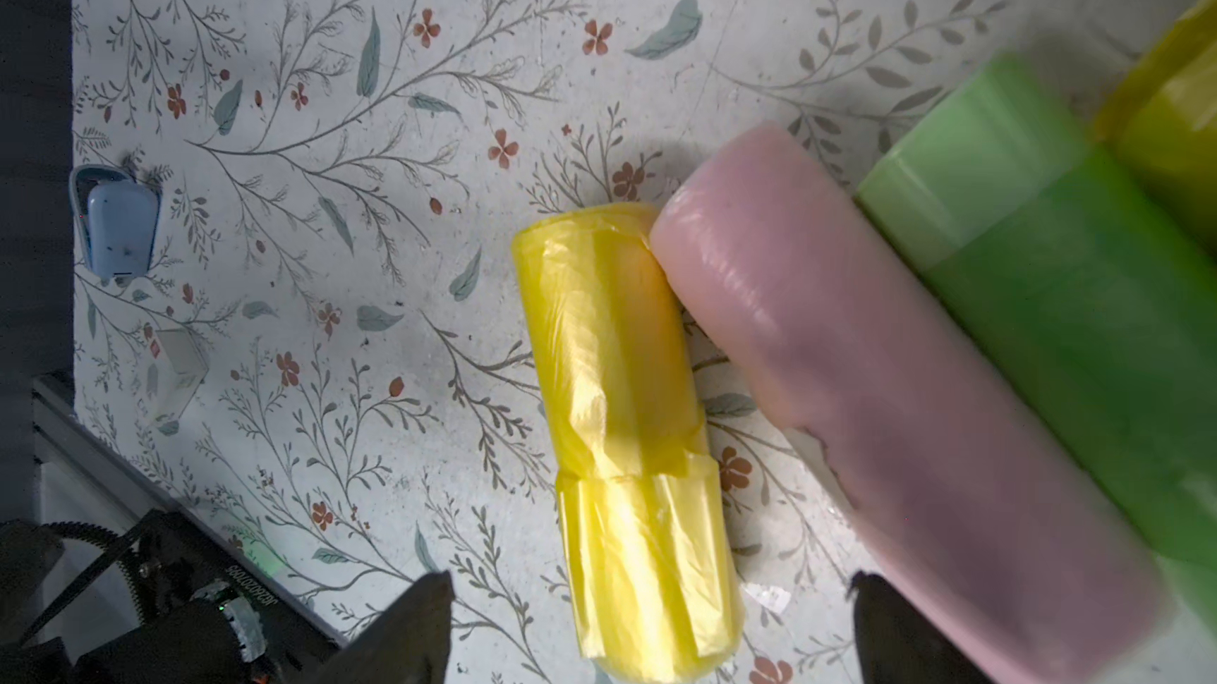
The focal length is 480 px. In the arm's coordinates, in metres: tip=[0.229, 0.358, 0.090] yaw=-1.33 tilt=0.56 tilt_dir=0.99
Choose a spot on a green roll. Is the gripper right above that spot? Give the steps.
Green roll: at (1098, 328)
Where the gripper would land: (724, 505)
Error right in the picture ≈ 0.082 m
Error up in the picture ≈ 0.052 m
Picture right, in the arm's axes = (cos(yaw), sin(yaw)) = (cos(-1.33), sin(-1.33)) = (0.238, -0.971)
Picture up, in the arm's axes = (-sin(yaw), cos(yaw)) = (0.971, 0.238)
Move = error right * picture right + error up * picture up = 0.082 * (0.238, -0.971) + 0.052 * (0.971, 0.238) = (0.070, -0.067) m
Target = tip + move = (0.229, 0.358) + (0.070, -0.067) = (0.299, 0.291) m
Distance to move = sqrt(0.070^2 + (-0.067)^2) = 0.097 m
Lined up (within 0.02 m)? 0.097 >= 0.02, so no
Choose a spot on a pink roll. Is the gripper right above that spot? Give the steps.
Pink roll: at (880, 393)
Where the gripper would land: (724, 505)
Error right in the picture ≈ 0.041 m
Error up in the picture ≈ 0.036 m
Picture right, in the arm's axes = (cos(yaw), sin(yaw)) = (cos(-1.33), sin(-1.33)) = (0.238, -0.971)
Picture up, in the arm's axes = (-sin(yaw), cos(yaw)) = (0.971, 0.238)
Move = error right * picture right + error up * picture up = 0.041 * (0.238, -0.971) + 0.036 * (0.971, 0.238) = (0.045, -0.031) m
Target = tip + move = (0.229, 0.358) + (0.045, -0.031) = (0.274, 0.327) m
Distance to move = sqrt(0.045^2 + (-0.031)^2) = 0.055 m
Lined up (within 0.02 m)? 0.055 >= 0.02, so no
